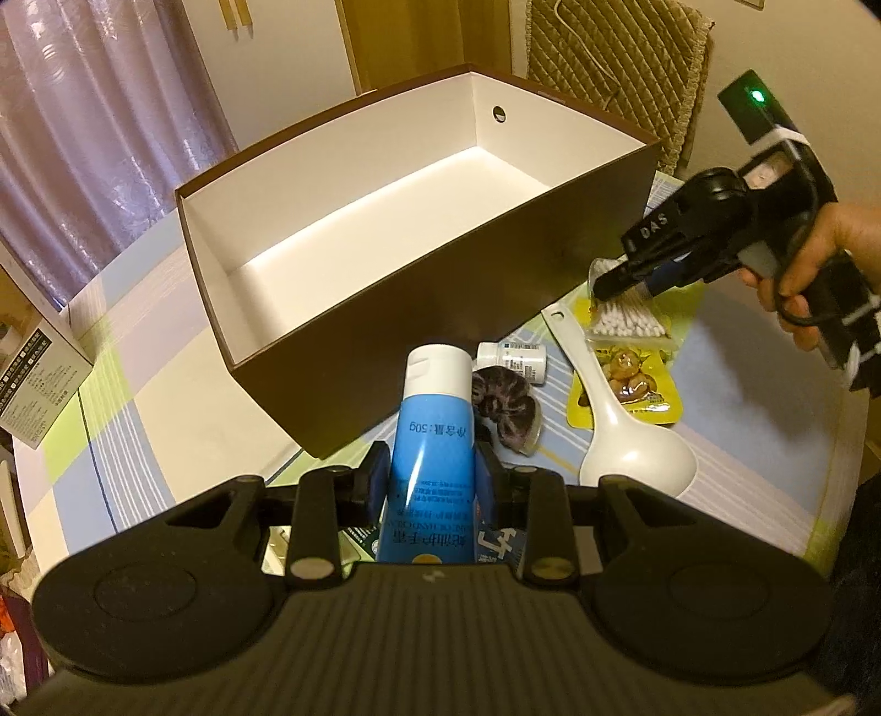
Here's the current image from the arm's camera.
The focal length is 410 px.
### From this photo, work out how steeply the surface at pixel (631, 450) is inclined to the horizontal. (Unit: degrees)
11°

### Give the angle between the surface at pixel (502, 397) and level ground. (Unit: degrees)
15°

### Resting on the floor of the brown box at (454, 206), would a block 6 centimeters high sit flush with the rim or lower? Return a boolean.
true

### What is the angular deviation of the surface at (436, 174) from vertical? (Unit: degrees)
87°

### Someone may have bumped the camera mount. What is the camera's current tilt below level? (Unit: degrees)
57°

